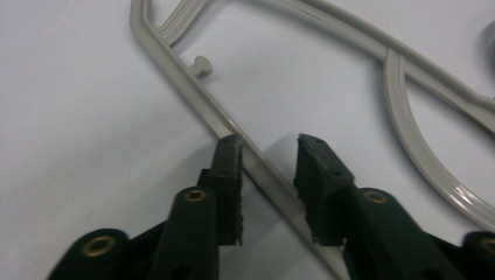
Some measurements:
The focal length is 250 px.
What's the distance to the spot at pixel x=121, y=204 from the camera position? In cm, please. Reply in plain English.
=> I'd estimate 10.3 cm.
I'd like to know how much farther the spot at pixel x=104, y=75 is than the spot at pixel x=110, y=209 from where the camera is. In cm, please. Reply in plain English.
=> 4.0 cm, approximately.
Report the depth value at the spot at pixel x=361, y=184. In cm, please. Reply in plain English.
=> 10.8 cm.
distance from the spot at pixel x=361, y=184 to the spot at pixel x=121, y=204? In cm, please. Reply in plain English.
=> About 10.1 cm.
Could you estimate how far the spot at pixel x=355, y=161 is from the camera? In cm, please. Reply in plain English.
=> Roughly 11.4 cm from the viewpoint.
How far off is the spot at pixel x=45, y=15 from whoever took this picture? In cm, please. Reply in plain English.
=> Close to 15.7 cm.
